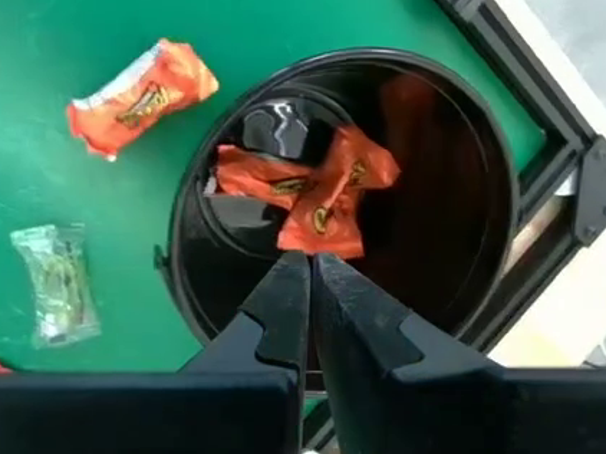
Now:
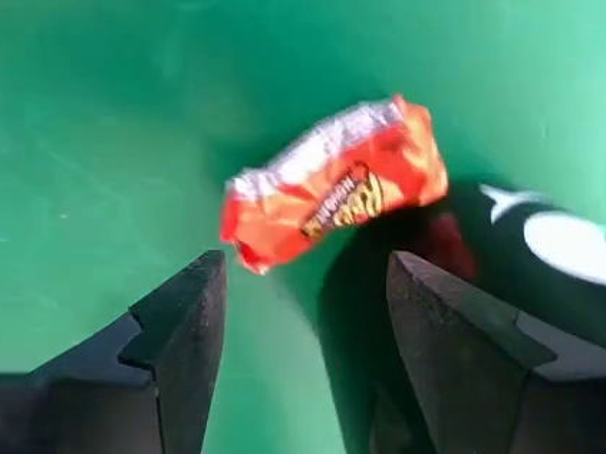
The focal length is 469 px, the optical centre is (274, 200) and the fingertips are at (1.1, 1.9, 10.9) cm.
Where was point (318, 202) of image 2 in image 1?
[130, 107]
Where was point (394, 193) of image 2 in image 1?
[177, 94]
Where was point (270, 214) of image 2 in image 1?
[101, 118]
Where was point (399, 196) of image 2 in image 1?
[181, 95]
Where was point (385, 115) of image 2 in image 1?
[159, 51]
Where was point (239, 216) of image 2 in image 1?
[81, 121]
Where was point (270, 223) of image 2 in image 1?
[103, 123]
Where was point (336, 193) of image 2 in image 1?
[142, 101]
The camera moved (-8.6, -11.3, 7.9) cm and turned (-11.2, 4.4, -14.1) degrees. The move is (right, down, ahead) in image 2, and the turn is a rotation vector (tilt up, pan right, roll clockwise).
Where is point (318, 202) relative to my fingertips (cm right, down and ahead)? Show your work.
Same point in image 1: (130, 107)
Lens distortion: small
Corrected for the turn = (130, 107) rotated by (11.2, -4.4, 14.1) degrees = (120, -38)
Disparity in y = -38 - 202 = -240 px
Pixels from centre = -38 - 200 = -238 px
Depth = (focal length * move down - pixels from centre * move ahead) / disparity = (469 * (-11.3) - (-238) * 7.9) / (-240) = (-5299.7 - (-1880.2)) / (-240) = -3419.5 / (-240) = 14.2 cm
Right of the camera = (x - centre x) * depth / focal length = (318 - 274) * 14.2 / 469 = 1.3 cm
Down from the camera = (y - centre y) * depth / focal length = (202 - 200) * 14.2 / 469 = 0.1 cm
Offset = (right, down, depth) - fingertips = (1.3, 0.1, 14.2) - (1.1, 1.9, 10.9) = (0.2, -1.8, 3.3) cm
If I closed now, would that point be between the fingertips? no
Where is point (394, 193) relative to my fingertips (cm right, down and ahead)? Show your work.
Same point in image 1: (177, 94)
Lens distortion: small
Corrected for the turn = (177, 94) rotated by (11.2, -4.4, 14.1) degrees = (174, -38)
Disparity in y = -38 - 193 = -231 px
Pixels from centre = -38 - 200 = -238 px
Depth = (focal length * move down - pixels from centre * move ahead) / disparity = (469 * (-11.3) - (-238) * 7.9) / (-231) = (-5299.7 - (-1880.2)) / (-231) = -3419.5 / (-231) = 14.8 cm
Right of the camera = (x - centre x) * depth / focal length = (394 - 274) * 14.8 / 469 = 3.8 cm
Down from the camera = (y - centre y) * depth / focal length = (193 - 200) * 14.8 / 469 = -0.2 cm
Offset = (right, down, depth) - fingertips = (3.8, -0.2, 14.8) - (1.1, 1.9, 10.9) = (2.7, -2.1, 3.9) cm
If I closed now, would that point be between the fingertips? no
